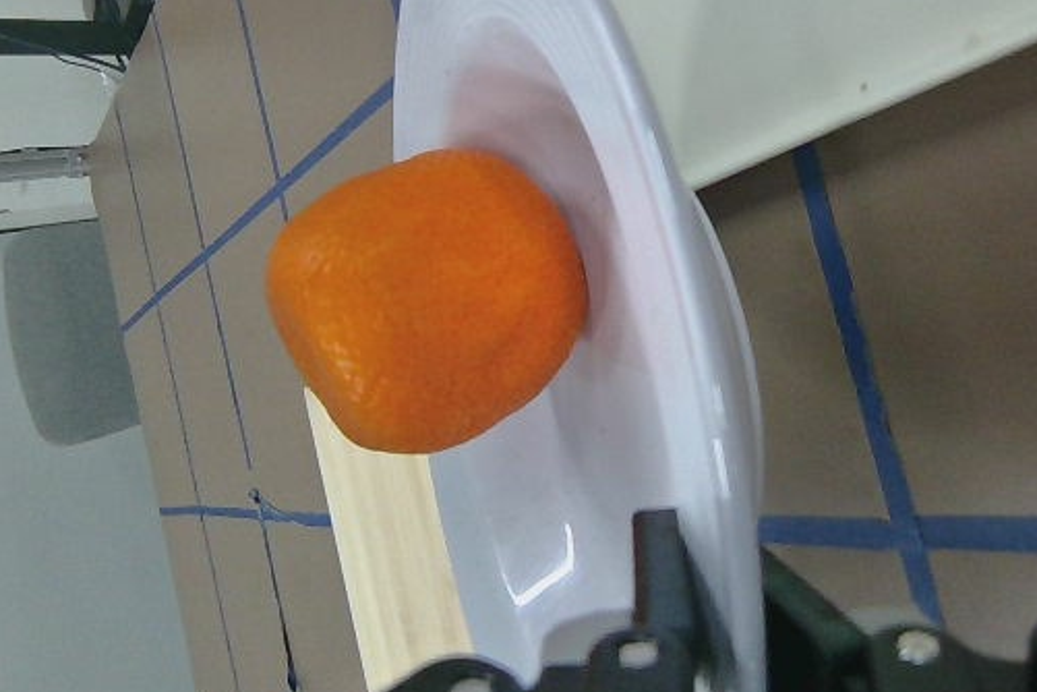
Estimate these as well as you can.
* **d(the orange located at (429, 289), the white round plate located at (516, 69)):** 5 centimeters
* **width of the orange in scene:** 7 centimeters
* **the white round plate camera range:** 22 centimeters
